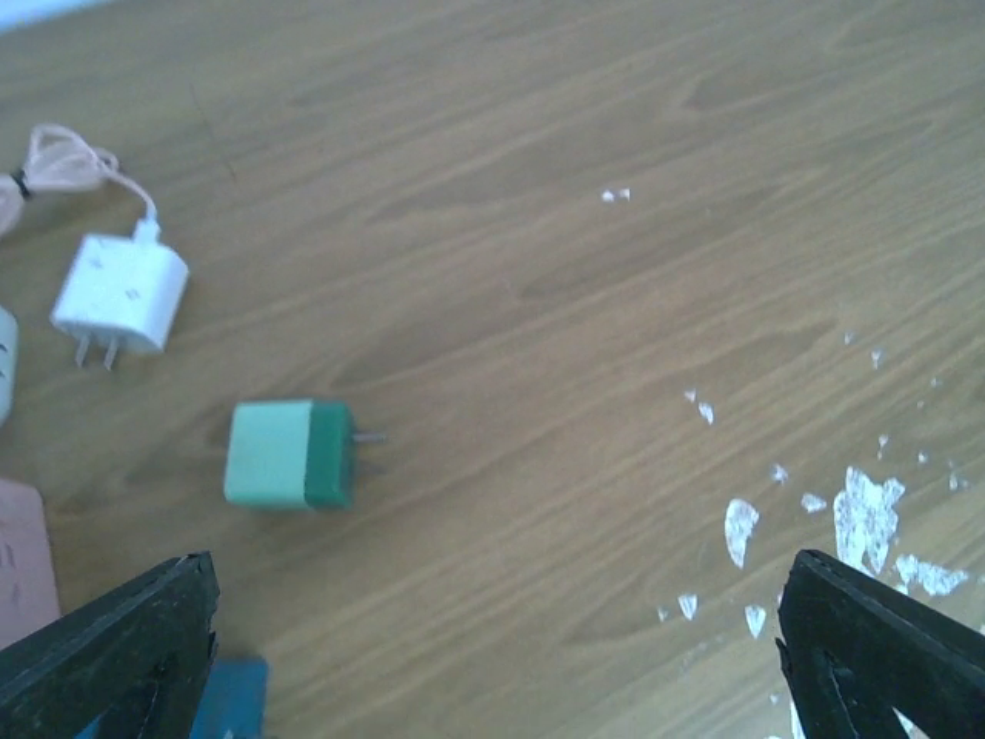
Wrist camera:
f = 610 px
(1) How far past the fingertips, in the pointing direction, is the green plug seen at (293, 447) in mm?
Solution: Something like 128 mm.
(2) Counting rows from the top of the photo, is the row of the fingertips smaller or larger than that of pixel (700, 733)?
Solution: The row number is smaller for the fingertips.
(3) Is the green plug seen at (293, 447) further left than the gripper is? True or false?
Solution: True.
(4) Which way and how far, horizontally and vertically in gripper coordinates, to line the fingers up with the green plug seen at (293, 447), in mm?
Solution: Move 77 mm to the left and 54 mm down.
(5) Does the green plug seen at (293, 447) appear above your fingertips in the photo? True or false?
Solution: True.
